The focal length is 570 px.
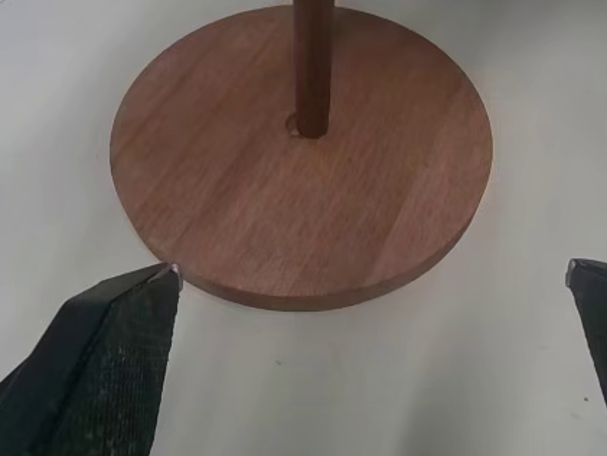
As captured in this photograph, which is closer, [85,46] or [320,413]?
[320,413]

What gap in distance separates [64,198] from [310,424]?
0.124 m

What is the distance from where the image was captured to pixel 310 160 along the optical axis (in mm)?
196

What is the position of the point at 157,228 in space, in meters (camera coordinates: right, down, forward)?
(-0.046, 0.000, 0.184)

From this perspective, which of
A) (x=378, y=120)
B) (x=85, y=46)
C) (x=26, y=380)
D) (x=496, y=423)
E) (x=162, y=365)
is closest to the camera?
(x=26, y=380)

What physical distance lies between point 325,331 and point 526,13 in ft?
0.612

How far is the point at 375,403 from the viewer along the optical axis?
0.555 feet

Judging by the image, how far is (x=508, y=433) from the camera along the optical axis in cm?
15.9

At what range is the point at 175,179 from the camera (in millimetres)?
193

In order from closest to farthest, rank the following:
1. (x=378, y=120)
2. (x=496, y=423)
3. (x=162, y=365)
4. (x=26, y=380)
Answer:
(x=26, y=380)
(x=162, y=365)
(x=496, y=423)
(x=378, y=120)

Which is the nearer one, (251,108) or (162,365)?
(162,365)

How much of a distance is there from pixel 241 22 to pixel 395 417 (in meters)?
0.167

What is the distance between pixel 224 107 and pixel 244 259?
0.211 feet

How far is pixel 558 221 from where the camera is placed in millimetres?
207

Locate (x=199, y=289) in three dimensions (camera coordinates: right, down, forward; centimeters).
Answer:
(-3.4, 2.0, 18.9)

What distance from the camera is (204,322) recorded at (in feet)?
0.606

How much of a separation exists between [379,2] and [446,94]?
0.285 ft

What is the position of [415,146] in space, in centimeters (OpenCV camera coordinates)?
(4.0, -2.9, 19.9)

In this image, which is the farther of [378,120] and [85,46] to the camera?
[85,46]

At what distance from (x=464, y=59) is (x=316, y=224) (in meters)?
0.123

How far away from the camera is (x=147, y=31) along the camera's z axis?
26.4cm

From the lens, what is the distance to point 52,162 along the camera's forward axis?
22.4 cm

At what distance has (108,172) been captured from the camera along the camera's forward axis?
0.222m
